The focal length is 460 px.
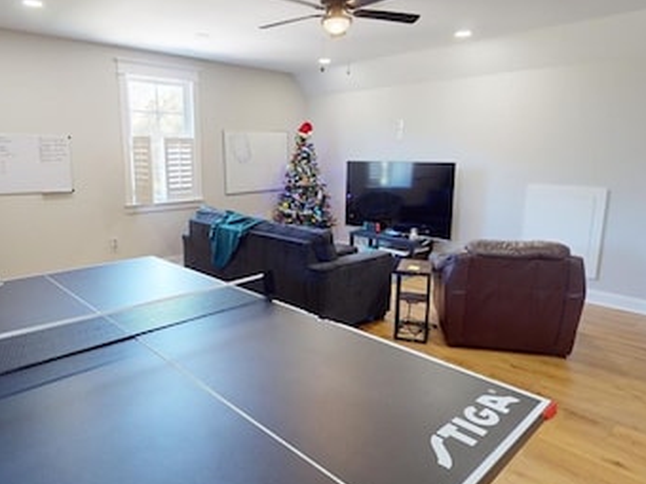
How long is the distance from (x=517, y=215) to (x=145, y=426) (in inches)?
200

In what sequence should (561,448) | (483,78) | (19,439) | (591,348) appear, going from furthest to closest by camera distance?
(483,78), (591,348), (561,448), (19,439)

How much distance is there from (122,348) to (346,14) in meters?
2.73

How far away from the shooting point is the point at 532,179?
208 inches

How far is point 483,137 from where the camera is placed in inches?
220

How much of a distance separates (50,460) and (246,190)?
5668 mm

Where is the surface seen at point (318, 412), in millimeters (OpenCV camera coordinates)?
(-20, 454, 1239)

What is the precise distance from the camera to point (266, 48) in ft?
16.6

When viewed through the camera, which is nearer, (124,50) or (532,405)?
(532,405)

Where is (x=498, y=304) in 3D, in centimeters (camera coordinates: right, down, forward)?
(130, 46, 360)

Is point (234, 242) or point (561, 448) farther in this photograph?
point (234, 242)

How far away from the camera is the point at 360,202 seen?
642 cm

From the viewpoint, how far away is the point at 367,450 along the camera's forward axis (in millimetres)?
1099

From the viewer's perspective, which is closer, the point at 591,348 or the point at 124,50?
the point at 591,348

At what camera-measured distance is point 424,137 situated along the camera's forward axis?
6046mm

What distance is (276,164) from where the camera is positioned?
685 centimetres

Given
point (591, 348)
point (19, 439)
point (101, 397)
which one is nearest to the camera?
point (19, 439)

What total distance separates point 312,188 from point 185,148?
1890 millimetres

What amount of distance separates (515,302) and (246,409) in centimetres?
285

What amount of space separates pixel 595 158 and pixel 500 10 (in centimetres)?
194

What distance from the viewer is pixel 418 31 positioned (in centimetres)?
447

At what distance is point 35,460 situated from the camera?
100 cm

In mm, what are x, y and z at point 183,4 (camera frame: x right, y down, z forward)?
(-1119, -1882, 3506)
